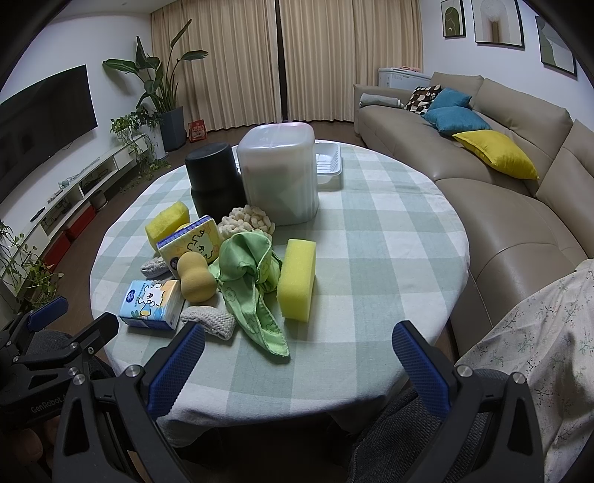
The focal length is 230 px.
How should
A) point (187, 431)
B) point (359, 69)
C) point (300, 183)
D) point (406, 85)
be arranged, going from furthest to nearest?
1. point (359, 69)
2. point (406, 85)
3. point (300, 183)
4. point (187, 431)

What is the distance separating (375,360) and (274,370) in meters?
0.087

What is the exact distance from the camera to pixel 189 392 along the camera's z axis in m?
0.158

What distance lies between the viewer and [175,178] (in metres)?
0.488

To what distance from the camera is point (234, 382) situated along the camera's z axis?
0.168m

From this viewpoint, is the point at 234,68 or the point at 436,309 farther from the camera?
the point at 234,68

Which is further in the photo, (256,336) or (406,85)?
(406,85)

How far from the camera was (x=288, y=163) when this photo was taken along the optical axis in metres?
0.240

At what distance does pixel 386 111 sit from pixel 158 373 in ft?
6.174

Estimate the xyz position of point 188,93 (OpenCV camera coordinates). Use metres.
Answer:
(-1.473, -2.219, 2.215)

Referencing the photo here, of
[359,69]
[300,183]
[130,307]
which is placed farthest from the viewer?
[359,69]

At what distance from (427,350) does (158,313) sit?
0.723 feet

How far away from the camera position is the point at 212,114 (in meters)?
2.494

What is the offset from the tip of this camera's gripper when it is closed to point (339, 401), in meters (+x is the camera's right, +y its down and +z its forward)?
(0.032, 0.078, 0.024)

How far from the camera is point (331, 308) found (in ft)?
0.713

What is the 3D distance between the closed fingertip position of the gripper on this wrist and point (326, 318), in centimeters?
8.6

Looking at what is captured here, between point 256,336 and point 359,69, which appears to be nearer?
point 256,336

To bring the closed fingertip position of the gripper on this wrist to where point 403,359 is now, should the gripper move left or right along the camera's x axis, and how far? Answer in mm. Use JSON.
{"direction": "right", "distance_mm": 50}

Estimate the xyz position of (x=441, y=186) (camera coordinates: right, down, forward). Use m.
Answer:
(0.493, -0.244, 0.638)

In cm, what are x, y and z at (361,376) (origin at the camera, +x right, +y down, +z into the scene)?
(5.3, 9.9, 16.6)

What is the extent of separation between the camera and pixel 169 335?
200mm

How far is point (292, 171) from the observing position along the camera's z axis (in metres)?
0.249

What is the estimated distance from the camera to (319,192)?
0.373 meters

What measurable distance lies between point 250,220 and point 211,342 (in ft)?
0.496

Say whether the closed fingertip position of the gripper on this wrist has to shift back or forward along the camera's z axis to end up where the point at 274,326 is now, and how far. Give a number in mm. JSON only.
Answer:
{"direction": "forward", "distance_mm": 65}

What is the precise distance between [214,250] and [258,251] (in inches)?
3.62

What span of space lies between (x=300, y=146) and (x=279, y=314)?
18.1 centimetres
